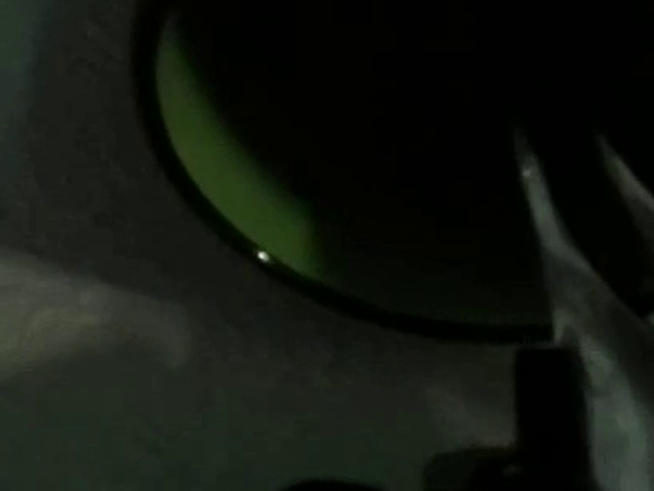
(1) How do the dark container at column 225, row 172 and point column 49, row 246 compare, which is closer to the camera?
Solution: the dark container at column 225, row 172
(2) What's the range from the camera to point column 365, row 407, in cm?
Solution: 20.4 cm
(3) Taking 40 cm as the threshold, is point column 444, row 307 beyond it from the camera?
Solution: no
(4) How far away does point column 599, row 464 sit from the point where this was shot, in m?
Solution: 0.139 m
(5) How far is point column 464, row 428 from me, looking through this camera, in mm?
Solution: 203 mm
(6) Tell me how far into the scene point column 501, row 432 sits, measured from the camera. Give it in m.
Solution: 0.203 m
